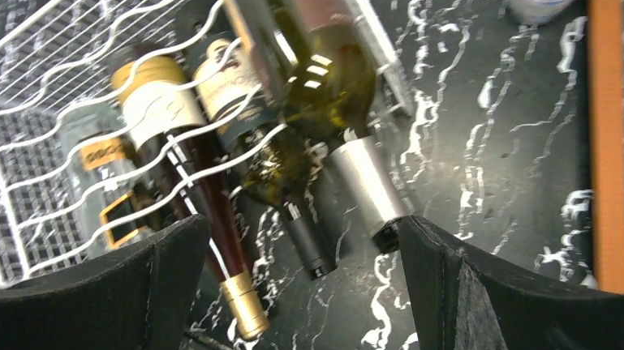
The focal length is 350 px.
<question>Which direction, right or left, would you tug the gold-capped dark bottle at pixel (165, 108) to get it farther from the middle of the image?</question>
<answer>Left.</answer>
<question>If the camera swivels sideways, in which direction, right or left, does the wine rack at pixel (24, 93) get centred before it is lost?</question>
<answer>Left.</answer>
